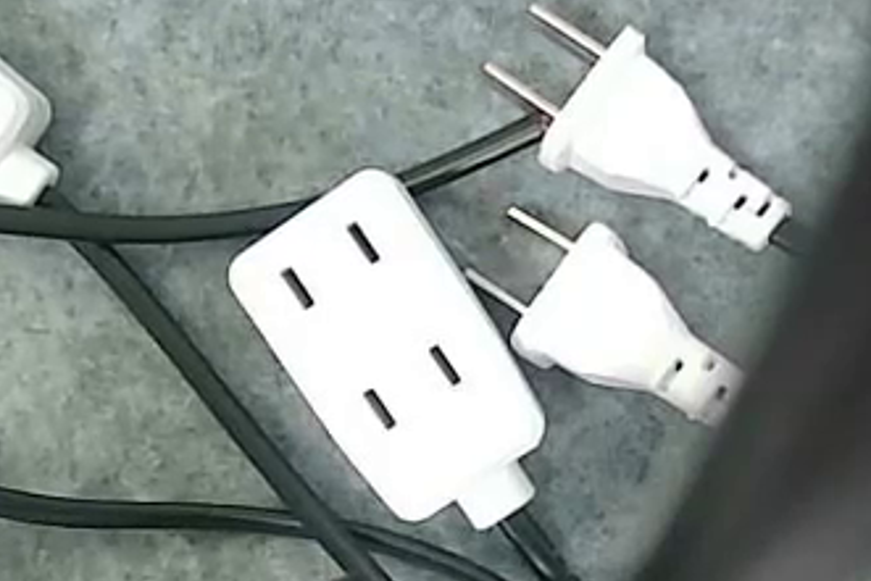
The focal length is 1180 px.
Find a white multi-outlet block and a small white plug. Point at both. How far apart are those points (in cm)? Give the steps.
White multi-outlet block: pixel (356, 295), depth ≈ 17.8 cm
Small white plug: pixel (601, 322), depth ≈ 18.2 cm
Gap in the image plane ≈ 3.7 cm
Depth gap = 18.2 - 17.8 = 0.4 cm
Total distance = √(gap in the image plane² + depth gap²) = √(3.7² + 0.4²) = 3.7 cm
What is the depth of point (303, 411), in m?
0.202
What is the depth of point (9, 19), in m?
0.212
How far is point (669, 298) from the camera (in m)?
0.195
